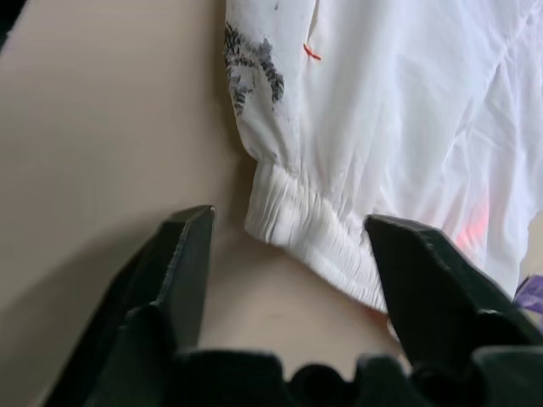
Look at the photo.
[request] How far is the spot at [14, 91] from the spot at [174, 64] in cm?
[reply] 4.0 centimetres
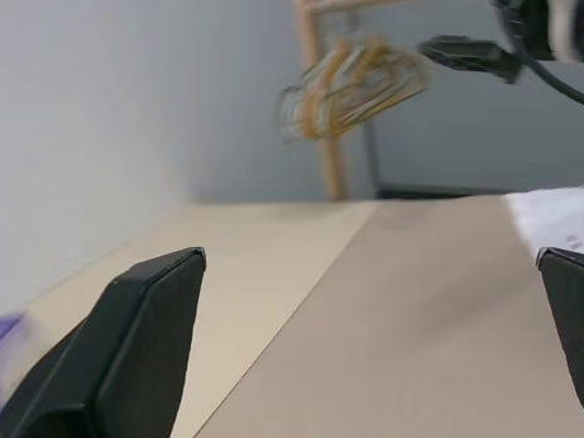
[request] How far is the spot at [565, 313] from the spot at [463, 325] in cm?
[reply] 36.9 centimetres
